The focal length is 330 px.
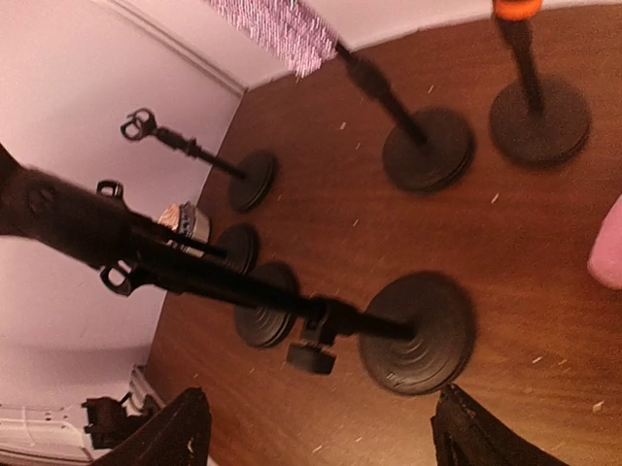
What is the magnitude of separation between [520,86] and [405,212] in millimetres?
188

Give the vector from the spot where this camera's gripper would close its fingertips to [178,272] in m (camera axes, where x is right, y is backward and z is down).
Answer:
(-0.058, -0.034, -0.038)

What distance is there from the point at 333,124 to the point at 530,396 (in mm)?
422

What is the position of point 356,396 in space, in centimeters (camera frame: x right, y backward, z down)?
(4.0, -29.8, 16.5)

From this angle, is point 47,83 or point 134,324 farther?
point 134,324

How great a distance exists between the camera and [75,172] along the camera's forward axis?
52.8cm

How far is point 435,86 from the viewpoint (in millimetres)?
371

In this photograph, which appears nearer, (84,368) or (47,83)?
(47,83)

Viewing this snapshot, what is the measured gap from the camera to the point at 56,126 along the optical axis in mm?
489

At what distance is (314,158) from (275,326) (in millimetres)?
241

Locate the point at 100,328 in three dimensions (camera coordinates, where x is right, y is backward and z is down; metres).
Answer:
(-0.463, -0.585, 0.211)

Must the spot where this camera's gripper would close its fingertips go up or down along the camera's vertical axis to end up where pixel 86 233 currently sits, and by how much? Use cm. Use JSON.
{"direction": "up", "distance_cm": 5.4}

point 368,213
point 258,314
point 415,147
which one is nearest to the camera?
point 415,147

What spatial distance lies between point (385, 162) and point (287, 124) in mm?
259

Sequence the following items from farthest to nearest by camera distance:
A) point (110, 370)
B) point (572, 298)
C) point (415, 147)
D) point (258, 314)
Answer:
point (110, 370) > point (258, 314) > point (415, 147) > point (572, 298)

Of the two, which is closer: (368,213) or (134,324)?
(368,213)

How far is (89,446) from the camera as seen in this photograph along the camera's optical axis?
35.2cm

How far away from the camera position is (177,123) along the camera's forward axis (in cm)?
68.9

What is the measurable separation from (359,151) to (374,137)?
0.028 metres

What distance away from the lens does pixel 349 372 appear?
0.314 m

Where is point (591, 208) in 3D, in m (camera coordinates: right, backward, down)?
(0.236, -0.213, -0.019)

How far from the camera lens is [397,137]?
36.5 cm

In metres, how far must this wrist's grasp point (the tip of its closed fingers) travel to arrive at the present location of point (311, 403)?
0.270

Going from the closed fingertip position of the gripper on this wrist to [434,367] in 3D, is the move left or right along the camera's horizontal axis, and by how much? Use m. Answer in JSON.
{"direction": "right", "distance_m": 0.100}

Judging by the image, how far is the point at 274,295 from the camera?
157mm

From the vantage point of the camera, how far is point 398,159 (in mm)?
350

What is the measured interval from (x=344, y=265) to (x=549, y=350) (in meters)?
0.232
